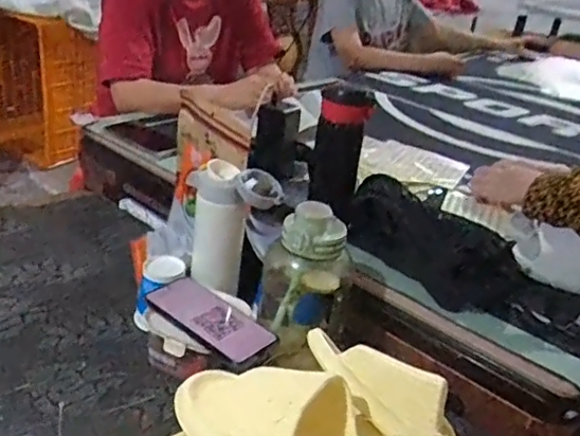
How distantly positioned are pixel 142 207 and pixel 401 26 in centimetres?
155.8

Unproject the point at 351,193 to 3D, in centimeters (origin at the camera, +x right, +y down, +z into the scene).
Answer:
(8.7, -3.5, 85.4)

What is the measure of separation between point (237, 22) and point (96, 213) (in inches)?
26.41

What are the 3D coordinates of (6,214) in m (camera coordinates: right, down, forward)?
(-0.481, -0.006, 1.035)

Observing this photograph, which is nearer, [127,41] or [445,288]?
[445,288]

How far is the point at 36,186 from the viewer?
250.8 cm

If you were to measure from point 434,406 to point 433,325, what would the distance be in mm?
218

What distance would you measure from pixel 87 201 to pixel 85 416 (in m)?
0.540

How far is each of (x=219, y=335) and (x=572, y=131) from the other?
4.029 feet

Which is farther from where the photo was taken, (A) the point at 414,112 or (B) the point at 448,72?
(B) the point at 448,72

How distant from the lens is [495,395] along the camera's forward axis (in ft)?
2.283

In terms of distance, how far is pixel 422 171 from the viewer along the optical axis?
3.825ft

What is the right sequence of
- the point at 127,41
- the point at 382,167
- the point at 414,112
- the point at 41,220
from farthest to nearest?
the point at 414,112
the point at 127,41
the point at 382,167
the point at 41,220

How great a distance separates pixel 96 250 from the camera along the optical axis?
0.960m

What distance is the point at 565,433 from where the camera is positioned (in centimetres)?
64.9

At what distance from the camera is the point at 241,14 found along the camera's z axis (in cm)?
148.8

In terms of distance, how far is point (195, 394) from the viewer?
0.498 m

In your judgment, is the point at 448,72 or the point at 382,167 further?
the point at 448,72

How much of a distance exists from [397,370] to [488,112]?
4.418 ft

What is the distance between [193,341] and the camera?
691mm

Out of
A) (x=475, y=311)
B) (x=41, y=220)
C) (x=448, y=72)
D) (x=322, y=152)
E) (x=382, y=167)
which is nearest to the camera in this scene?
(x=475, y=311)

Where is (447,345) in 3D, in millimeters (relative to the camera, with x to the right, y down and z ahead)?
(187, 152, 726)

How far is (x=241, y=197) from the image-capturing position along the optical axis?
73.6 centimetres
